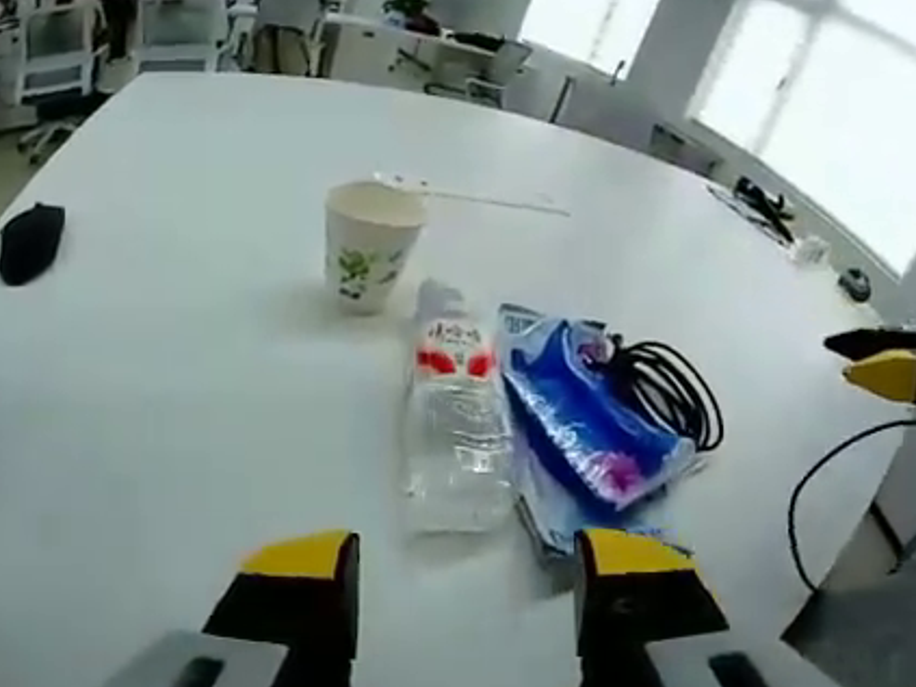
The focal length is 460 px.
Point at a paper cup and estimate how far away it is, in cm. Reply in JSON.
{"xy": [364, 243], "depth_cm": 29.5}
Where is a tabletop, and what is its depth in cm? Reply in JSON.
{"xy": [150, 445], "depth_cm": 20.2}
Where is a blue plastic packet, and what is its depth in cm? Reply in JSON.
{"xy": [583, 408], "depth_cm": 29.2}
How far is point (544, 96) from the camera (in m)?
3.356
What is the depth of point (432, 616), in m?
0.190
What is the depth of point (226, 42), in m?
1.857
